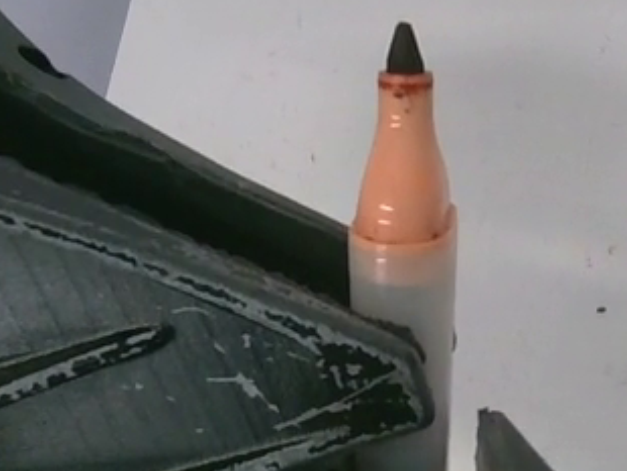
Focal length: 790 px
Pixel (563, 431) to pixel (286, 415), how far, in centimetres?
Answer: 19.9 centimetres.
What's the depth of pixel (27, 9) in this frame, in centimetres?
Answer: 70.2 centimetres.
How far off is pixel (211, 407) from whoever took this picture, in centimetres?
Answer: 10.6 centimetres.
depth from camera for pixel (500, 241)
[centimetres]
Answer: 31.9 centimetres.
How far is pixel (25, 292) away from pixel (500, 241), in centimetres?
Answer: 24.2 centimetres.
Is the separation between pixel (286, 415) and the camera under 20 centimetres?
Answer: Yep.
